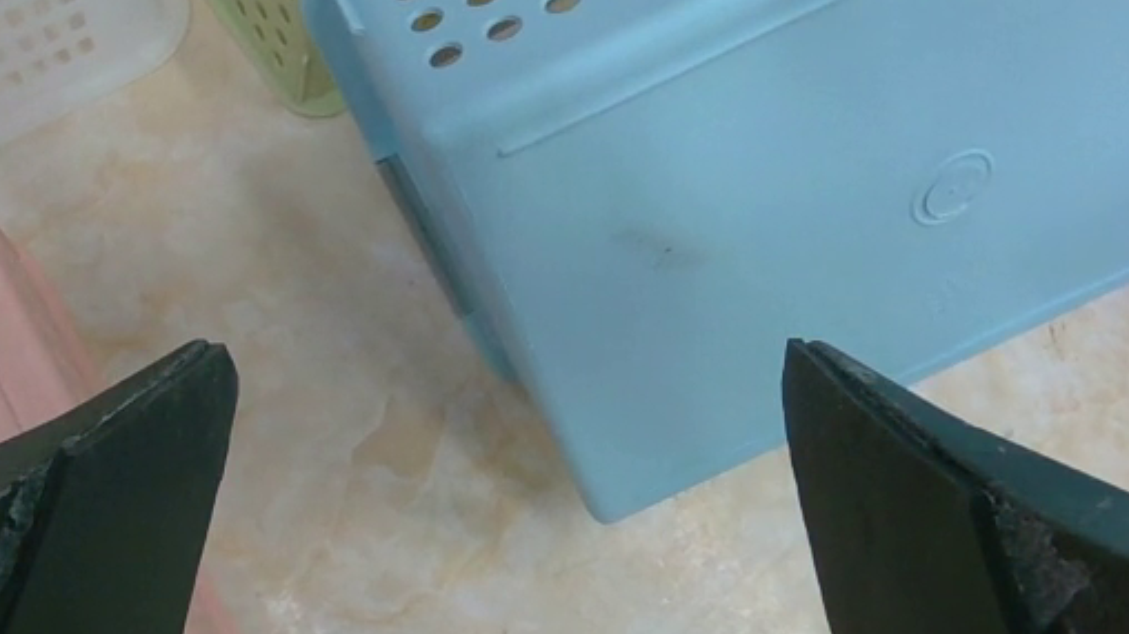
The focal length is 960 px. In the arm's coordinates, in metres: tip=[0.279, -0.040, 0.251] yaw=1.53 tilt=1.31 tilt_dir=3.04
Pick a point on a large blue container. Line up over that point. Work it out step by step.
Large blue container: pixel (838, 63)
Going straight down, the gripper lands at: (380, 553)
Error right in the image ≈ 0.085 m
Error up in the image ≈ 0.087 m
Image right, in the arm's axes = (cos(yaw), sin(yaw)) = (cos(1.53), sin(1.53)) = (0.041, 0.999)
Image up, in the arm's axes = (-sin(yaw), cos(yaw)) = (-0.999, 0.041)
Move = error right × image right + error up × image up = 0.085 × (0.041, 0.999) + 0.087 × (-0.999, 0.041) = (-0.083, 0.088) m
Goal = tip + move = (0.279, -0.040) + (-0.083, 0.088) = (0.196, 0.048) m
Length of the move = √((-0.083)² + 0.088²) = 0.121 m
Already lined up (within 0.02 m)? 0.121 ≥ 0.02, so no
